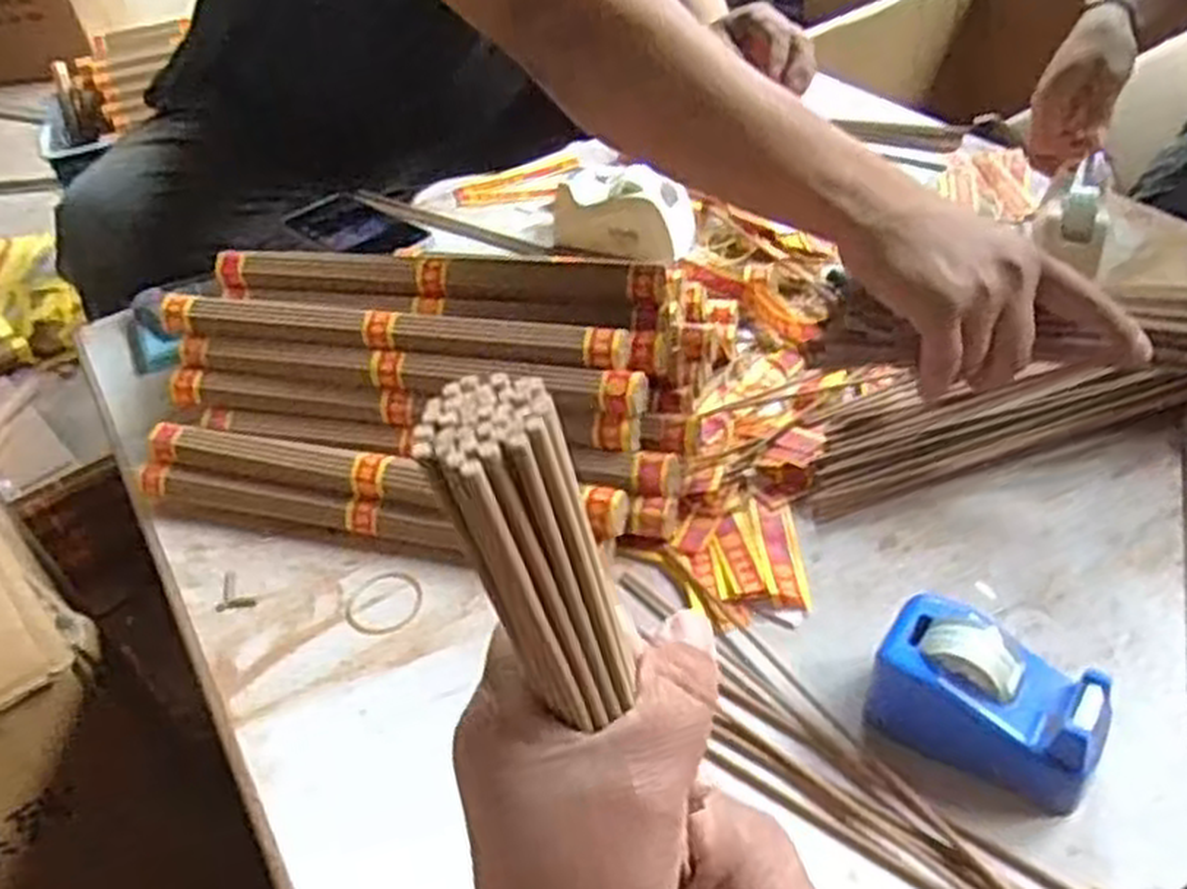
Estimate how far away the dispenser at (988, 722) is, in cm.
46.1
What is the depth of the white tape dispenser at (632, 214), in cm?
83.9
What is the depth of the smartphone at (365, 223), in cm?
91.5
